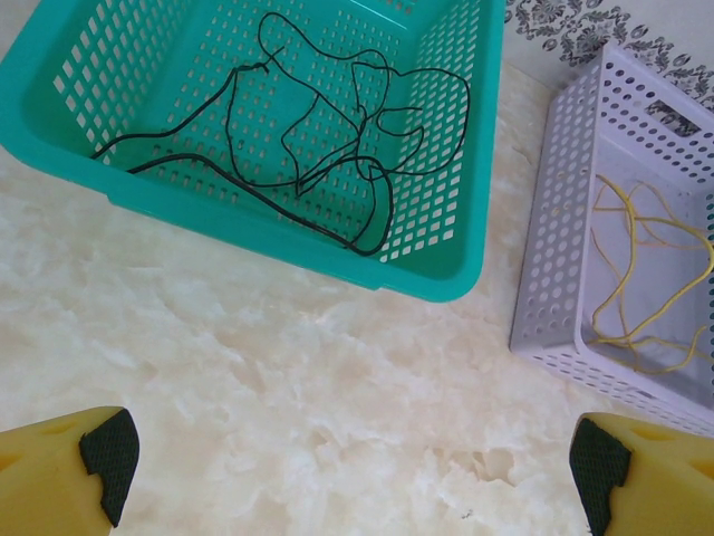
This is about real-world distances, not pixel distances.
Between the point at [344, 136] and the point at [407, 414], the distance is 23.5 centimeters.
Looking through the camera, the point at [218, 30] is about 36.2 centimeters away.
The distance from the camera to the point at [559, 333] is 32.6 centimeters.
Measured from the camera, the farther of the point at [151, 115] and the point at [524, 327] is the point at [524, 327].
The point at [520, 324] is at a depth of 37.8 centimeters.
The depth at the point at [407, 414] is 33.2 centimeters.
